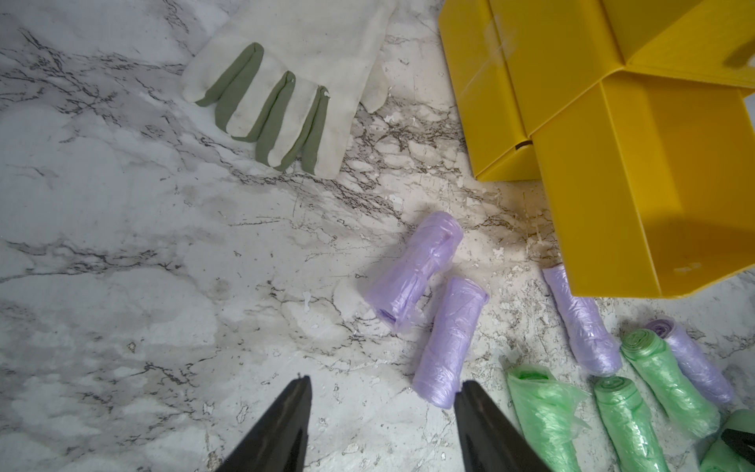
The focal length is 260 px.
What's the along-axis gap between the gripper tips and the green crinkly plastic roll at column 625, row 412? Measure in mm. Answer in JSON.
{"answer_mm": 91}
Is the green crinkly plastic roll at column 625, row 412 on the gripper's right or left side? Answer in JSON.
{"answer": "right"}
